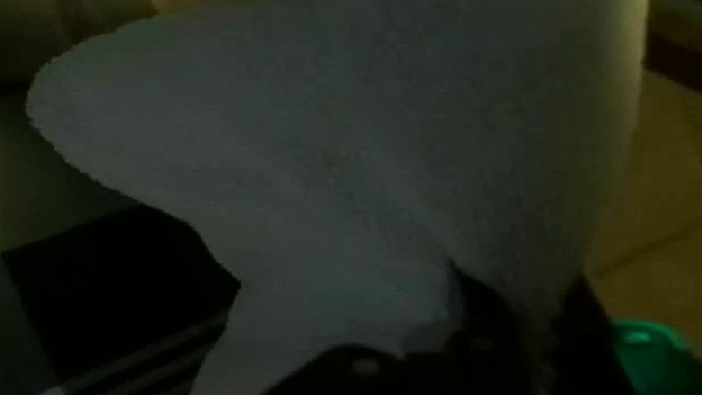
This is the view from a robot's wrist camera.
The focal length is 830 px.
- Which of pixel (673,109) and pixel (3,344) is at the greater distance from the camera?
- pixel (673,109)
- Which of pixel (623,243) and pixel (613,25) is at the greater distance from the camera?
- pixel (623,243)
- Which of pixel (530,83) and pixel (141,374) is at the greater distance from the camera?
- pixel (141,374)
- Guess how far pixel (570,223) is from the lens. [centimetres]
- 14.8 centimetres
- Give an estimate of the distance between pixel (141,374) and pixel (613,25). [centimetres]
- 27.1 centimetres
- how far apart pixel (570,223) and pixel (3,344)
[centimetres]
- 26.4 centimetres
